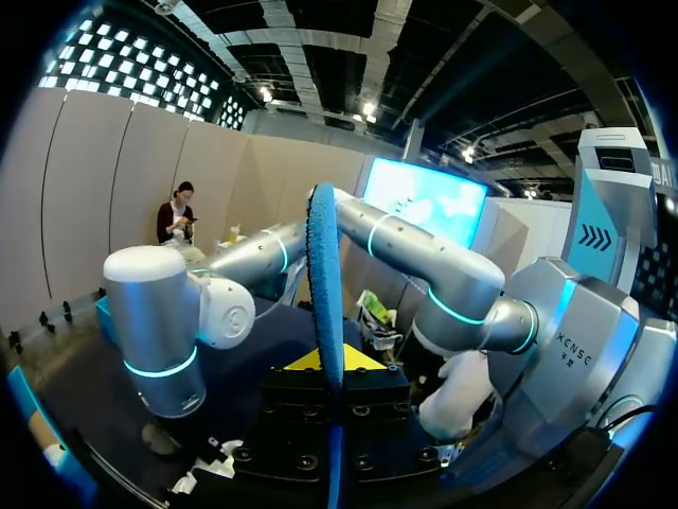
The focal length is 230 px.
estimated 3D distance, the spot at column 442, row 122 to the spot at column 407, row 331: 5.3 metres
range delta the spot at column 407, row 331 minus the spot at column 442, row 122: -2.4 metres
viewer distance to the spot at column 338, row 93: 4.7 metres
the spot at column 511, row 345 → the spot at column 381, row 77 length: 5.0 metres
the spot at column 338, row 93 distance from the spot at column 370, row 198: 4.7 metres
